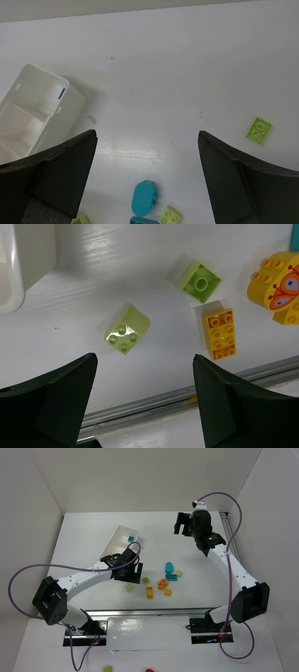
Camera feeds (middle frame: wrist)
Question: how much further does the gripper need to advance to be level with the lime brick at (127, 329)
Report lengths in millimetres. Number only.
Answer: 52

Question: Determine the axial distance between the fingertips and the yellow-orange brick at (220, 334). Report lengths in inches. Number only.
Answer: 2.3

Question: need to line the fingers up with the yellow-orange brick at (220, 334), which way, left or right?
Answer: right

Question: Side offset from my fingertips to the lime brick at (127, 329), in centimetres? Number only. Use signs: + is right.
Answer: -1.9

